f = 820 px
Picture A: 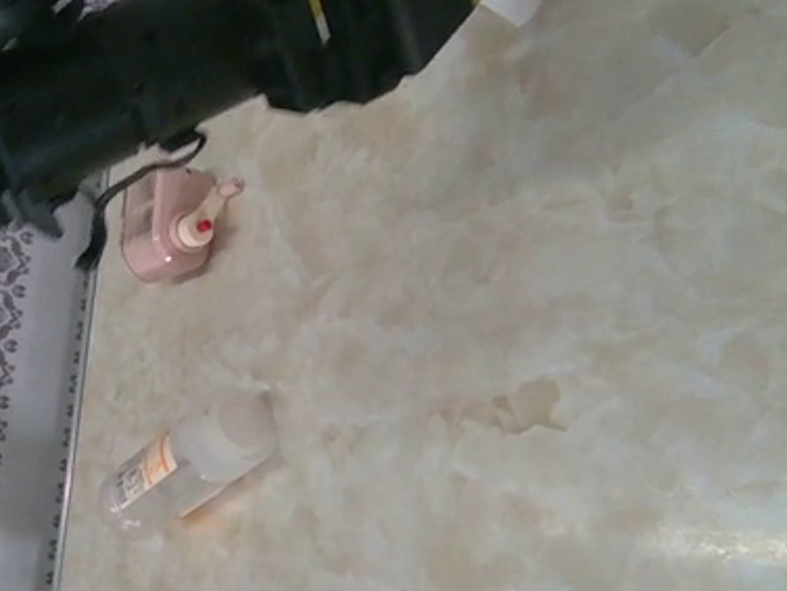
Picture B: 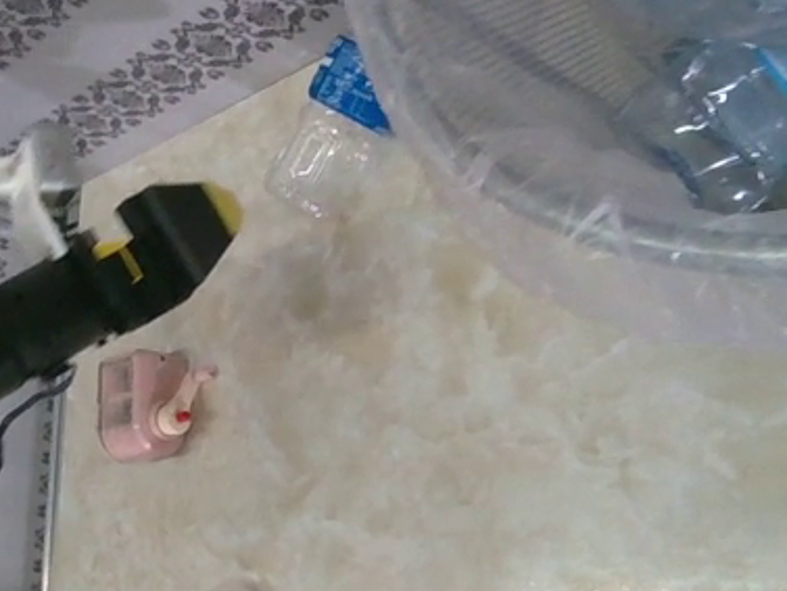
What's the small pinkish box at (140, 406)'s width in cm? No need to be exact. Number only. 8
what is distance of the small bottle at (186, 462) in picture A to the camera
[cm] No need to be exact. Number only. 55
